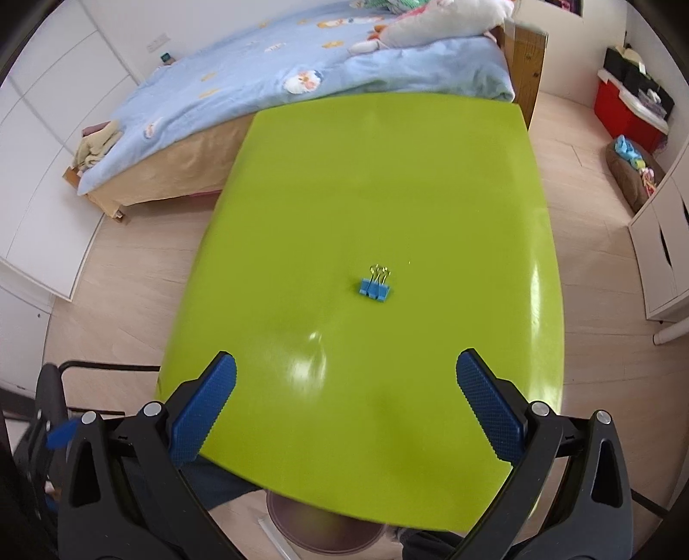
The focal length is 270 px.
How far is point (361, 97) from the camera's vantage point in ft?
1.284

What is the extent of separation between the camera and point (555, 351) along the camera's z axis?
0.625ft

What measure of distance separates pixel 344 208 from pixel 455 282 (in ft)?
0.486

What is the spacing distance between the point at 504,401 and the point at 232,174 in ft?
1.486

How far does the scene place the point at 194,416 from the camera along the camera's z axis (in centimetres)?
7.0

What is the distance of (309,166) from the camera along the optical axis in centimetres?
34.2

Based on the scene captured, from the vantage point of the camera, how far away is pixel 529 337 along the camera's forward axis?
7.89 inches

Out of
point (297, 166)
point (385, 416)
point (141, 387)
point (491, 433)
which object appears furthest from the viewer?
point (141, 387)

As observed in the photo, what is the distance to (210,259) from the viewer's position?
319mm

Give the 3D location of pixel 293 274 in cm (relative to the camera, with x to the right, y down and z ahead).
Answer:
(-5.5, -0.5, 28.0)

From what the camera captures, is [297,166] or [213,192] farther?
[213,192]

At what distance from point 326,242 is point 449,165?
0.184 meters

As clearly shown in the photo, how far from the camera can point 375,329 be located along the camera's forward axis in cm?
23.7

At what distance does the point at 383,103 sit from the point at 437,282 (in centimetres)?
32.5

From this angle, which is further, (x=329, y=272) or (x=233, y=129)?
(x=233, y=129)

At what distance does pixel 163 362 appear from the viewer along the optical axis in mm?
292

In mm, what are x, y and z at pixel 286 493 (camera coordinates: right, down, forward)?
(-56, 205, 189)

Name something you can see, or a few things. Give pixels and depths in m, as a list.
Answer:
- blue binder clip (373, 289): 0.245 m
- lime-green table (388, 194): 0.293 m
